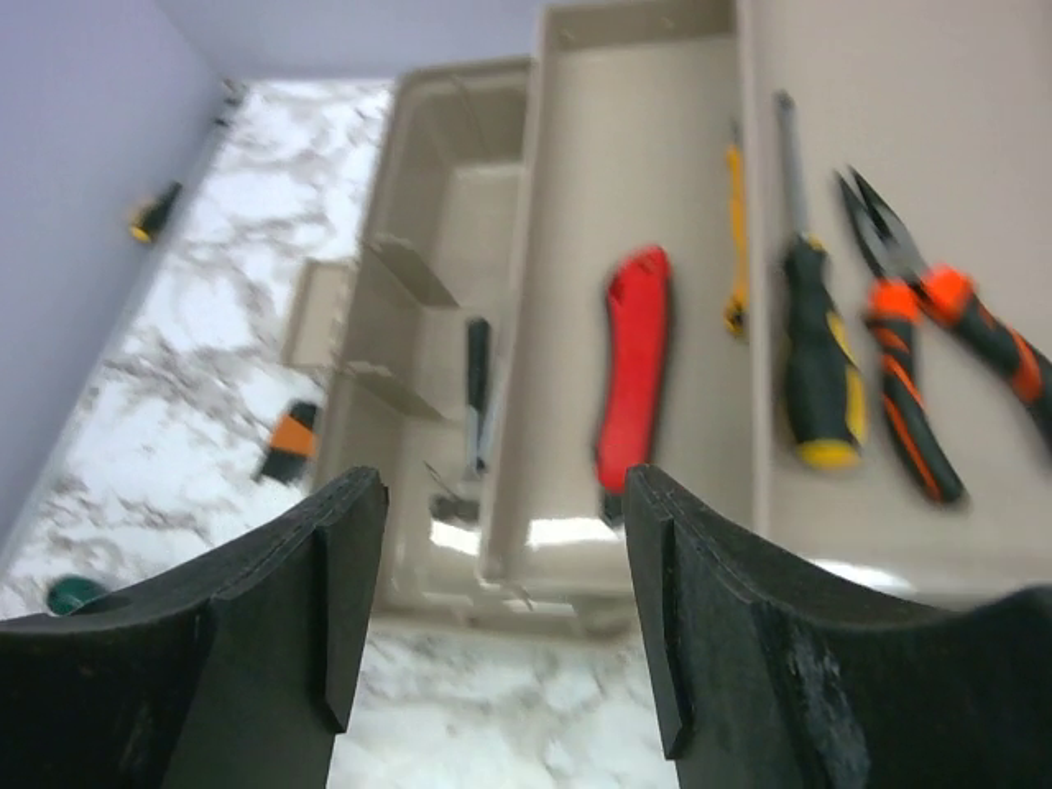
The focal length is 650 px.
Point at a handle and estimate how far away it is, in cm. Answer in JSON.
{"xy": [893, 316], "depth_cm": 26.9}
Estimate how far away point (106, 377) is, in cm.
62.4
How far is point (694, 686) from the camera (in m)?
0.089
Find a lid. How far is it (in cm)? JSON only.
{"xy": [322, 288], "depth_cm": 48.3}
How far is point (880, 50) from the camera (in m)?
0.329
